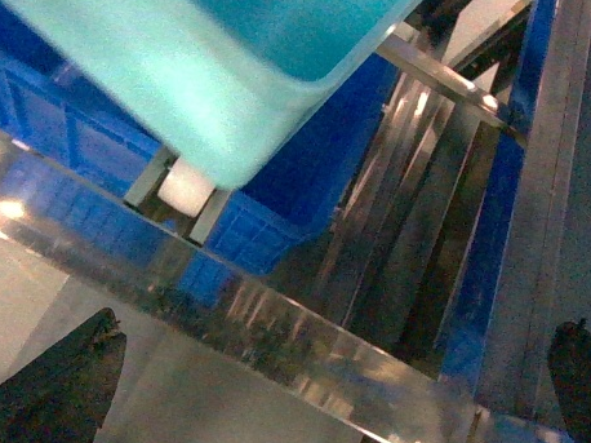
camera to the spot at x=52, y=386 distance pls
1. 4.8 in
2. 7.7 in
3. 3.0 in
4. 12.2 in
3
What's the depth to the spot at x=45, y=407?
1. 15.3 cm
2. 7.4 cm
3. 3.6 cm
2
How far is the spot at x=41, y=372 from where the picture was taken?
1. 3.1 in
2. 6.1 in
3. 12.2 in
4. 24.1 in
1
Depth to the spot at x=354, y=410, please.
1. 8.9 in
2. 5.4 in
1
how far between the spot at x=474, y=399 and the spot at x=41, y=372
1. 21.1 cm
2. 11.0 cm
1
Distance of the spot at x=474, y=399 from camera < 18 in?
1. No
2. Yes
2
